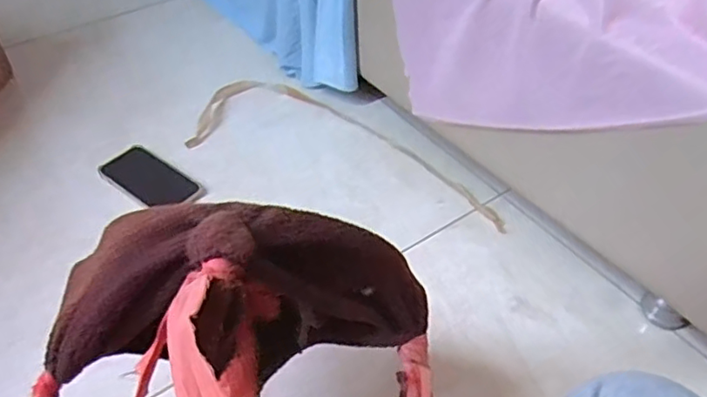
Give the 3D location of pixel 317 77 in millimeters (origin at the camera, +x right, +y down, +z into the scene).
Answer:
(-59, -198, 990)

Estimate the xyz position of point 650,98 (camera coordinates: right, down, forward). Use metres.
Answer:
(0.278, -0.093, 0.564)

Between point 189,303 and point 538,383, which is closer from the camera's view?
point 189,303

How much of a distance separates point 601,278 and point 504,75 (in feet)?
0.939

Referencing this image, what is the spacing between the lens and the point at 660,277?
0.636m

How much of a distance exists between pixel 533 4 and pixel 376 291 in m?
0.376

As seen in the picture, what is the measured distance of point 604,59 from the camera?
0.587 meters

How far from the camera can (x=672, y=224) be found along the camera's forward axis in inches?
23.39

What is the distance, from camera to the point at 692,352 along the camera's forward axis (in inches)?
26.48

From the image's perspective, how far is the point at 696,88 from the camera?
0.531 meters

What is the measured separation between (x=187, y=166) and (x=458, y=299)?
43.3 centimetres

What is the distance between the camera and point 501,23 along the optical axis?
65.3 centimetres

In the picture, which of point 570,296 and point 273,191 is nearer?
point 570,296

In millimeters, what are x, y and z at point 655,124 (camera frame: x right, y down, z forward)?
(284, -69, 568)

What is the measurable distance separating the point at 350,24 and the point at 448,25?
22.6cm

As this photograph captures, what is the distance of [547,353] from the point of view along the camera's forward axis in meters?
0.675

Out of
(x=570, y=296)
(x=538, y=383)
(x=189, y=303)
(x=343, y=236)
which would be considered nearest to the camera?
(x=189, y=303)

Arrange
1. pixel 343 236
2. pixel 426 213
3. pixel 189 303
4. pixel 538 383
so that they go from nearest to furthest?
pixel 189 303 → pixel 343 236 → pixel 538 383 → pixel 426 213

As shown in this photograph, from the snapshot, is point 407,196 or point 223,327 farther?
point 407,196

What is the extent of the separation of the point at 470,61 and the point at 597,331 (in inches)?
13.62

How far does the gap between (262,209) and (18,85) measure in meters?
0.858

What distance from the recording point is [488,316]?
0.703 m

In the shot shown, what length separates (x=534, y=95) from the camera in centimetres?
66.0
